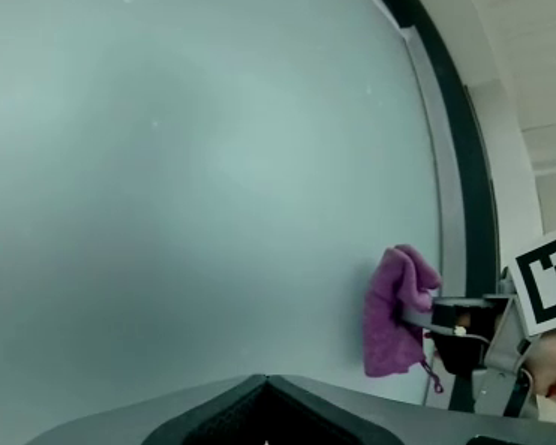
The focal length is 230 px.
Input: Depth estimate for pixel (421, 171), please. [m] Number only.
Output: 0.411
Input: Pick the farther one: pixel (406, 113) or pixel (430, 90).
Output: pixel (430, 90)
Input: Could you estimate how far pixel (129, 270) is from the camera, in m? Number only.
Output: 0.099
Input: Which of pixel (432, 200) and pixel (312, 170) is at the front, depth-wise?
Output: pixel (312, 170)
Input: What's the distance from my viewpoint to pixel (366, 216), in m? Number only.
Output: 0.245
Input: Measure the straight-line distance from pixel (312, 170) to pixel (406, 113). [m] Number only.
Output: 0.363
